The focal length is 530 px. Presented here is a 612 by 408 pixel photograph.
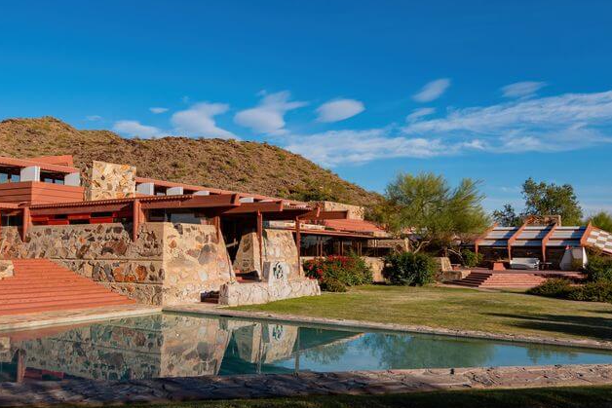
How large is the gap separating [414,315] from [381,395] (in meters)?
8.97

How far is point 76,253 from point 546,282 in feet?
68.7

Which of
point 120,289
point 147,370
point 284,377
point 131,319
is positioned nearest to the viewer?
point 284,377

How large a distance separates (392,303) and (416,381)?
11373 millimetres

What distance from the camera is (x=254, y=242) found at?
21.9 meters

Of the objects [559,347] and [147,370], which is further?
[559,347]

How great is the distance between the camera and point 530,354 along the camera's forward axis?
10.8m

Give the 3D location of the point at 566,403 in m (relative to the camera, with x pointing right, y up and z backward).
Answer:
(3.01, -2.32, -6.34)

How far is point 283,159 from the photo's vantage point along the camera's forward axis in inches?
2786

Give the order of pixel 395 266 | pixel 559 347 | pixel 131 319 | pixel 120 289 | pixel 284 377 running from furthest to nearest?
pixel 395 266 → pixel 120 289 → pixel 131 319 → pixel 559 347 → pixel 284 377

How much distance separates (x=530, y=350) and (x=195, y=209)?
1251 centimetres

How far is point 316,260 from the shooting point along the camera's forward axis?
2489cm

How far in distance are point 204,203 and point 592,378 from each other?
40.8 feet

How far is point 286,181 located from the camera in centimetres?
6247

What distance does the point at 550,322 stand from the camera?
582 inches

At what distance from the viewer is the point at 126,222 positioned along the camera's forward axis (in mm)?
19127

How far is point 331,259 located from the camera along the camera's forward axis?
84.3ft

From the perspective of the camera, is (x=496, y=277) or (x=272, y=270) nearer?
(x=272, y=270)

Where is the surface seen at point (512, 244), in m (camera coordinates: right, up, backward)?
(14.80, -2.96, -39.19)

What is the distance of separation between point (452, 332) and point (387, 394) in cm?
632

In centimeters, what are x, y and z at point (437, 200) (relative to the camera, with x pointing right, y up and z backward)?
(1002, 29, -4144)

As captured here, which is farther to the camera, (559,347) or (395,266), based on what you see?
(395,266)

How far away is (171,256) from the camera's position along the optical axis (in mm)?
17855
